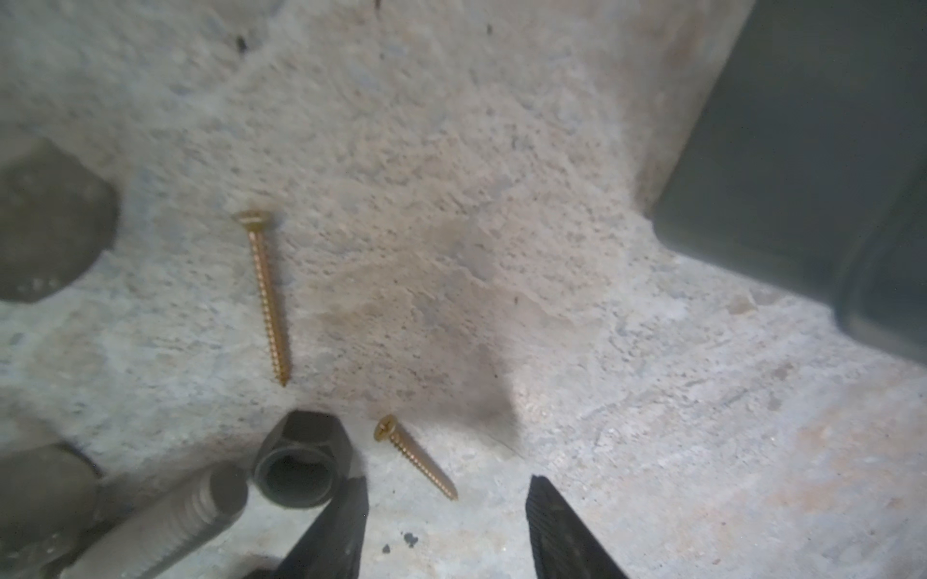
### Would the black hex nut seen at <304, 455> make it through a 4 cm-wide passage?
yes

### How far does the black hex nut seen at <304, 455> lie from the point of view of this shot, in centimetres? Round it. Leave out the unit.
8

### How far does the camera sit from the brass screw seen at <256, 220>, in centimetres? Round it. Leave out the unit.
7

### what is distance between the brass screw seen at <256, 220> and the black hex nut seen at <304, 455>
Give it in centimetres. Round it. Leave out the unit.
5

